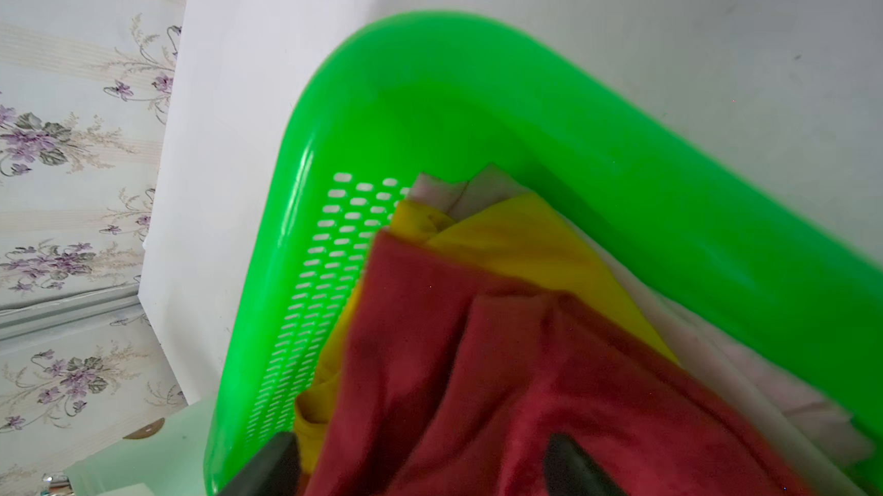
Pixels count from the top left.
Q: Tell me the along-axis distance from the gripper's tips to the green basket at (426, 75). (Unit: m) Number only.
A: 0.048
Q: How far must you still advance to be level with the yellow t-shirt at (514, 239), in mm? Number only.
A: 68
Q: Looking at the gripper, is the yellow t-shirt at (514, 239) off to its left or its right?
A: right
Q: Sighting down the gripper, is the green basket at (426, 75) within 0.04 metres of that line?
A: no
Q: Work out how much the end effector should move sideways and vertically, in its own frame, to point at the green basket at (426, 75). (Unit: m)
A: 0.003 to the right / 0.087 up
